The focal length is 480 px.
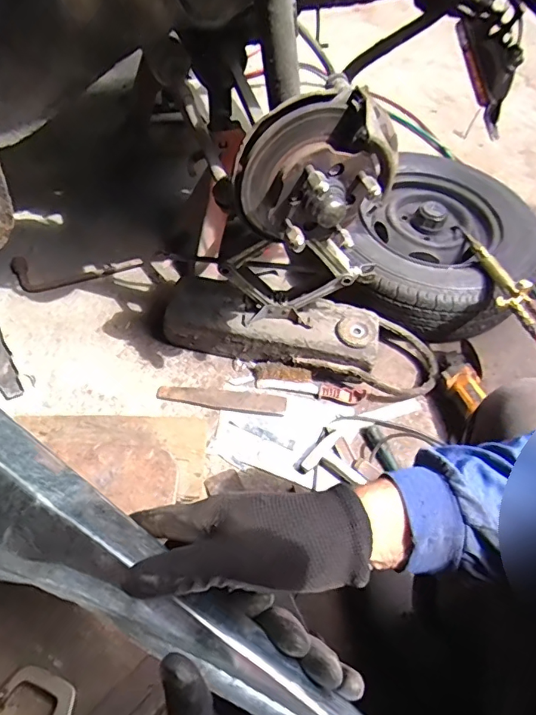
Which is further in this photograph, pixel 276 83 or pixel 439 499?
pixel 276 83

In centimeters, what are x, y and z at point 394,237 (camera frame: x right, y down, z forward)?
(29.8, -27.9, 112.5)

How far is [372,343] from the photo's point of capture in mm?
947

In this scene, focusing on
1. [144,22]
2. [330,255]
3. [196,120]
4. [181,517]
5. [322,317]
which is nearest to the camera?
[181,517]

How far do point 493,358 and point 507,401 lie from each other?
734mm

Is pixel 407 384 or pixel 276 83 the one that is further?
pixel 407 384

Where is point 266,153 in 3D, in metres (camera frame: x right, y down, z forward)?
(-0.001, -0.257, 0.615)

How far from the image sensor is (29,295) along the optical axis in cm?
108.7

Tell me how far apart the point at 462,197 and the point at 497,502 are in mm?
1104

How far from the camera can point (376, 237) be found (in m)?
1.11

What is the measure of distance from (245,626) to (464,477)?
0.17 m

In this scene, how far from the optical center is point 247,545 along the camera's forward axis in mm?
287

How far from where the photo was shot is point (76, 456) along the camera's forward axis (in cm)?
59.9

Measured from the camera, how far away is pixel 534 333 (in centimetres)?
87.5

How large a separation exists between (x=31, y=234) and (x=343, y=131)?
850 mm

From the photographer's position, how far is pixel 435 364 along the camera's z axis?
1018 mm

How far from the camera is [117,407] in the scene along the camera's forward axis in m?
0.93

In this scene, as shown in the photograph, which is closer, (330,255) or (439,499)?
(439,499)

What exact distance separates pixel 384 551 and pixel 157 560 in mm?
146

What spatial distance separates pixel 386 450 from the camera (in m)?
0.91

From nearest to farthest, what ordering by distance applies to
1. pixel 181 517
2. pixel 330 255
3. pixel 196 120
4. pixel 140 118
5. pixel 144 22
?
pixel 181 517 → pixel 144 22 → pixel 196 120 → pixel 330 255 → pixel 140 118

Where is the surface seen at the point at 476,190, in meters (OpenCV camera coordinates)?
(0.532, -0.423, 1.229)

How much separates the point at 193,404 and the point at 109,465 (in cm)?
35.3
